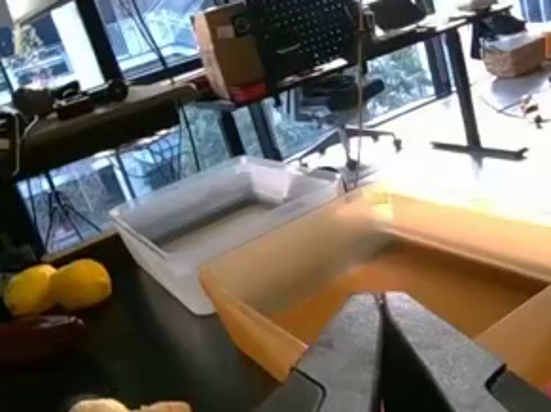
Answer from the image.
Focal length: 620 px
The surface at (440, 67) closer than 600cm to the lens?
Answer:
yes
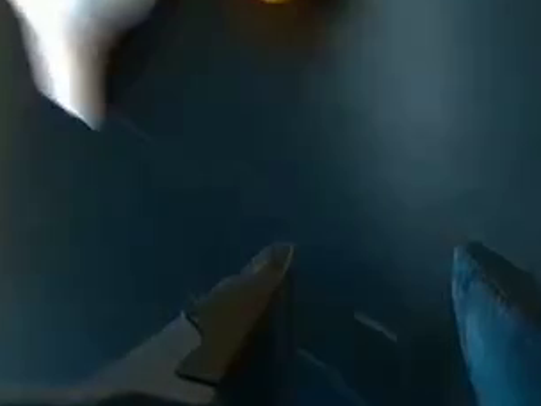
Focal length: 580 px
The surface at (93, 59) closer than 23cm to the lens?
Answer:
yes
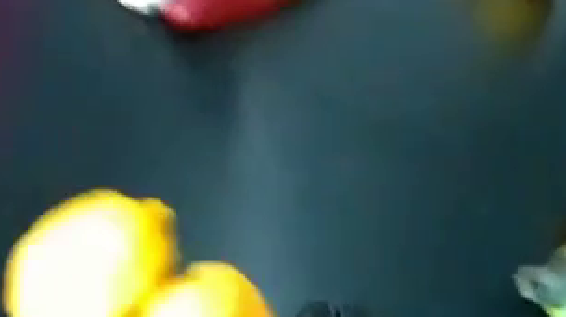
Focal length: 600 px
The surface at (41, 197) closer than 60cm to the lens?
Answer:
yes
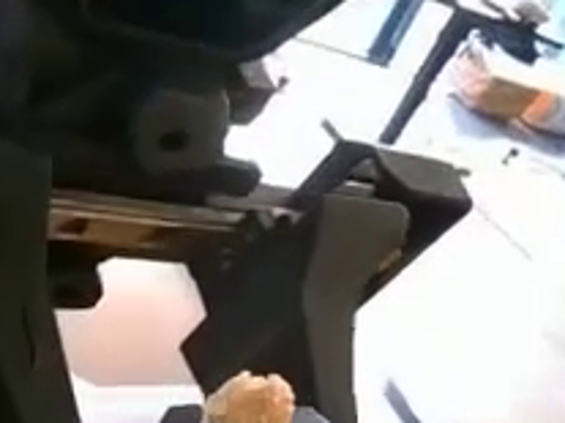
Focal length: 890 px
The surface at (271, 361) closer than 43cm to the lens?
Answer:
yes
